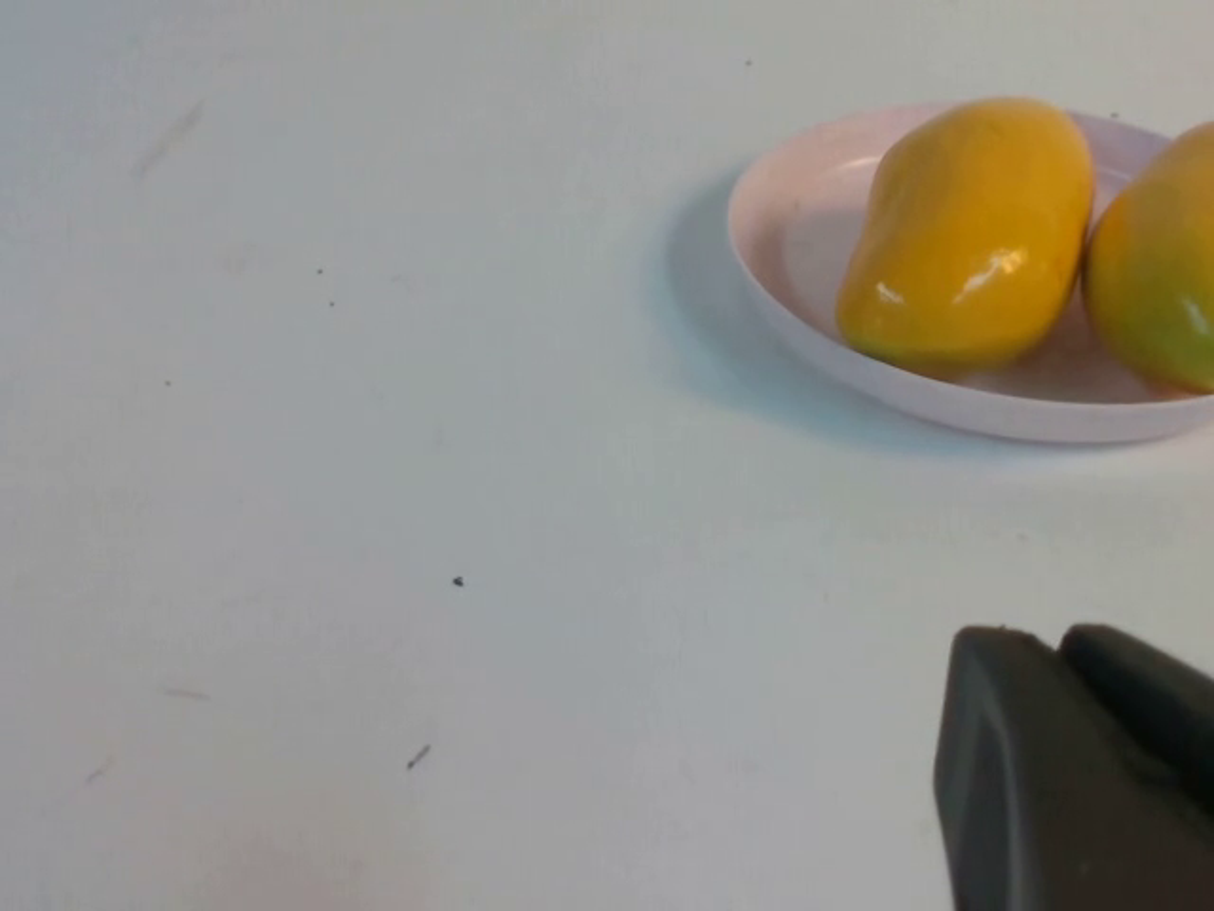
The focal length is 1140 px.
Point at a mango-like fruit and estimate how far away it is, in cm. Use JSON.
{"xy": [962, 266], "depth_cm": 30.7}
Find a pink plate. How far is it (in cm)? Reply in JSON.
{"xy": [799, 200], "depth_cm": 41.0}
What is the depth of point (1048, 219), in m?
0.315
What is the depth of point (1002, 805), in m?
0.096
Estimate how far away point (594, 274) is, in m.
0.390
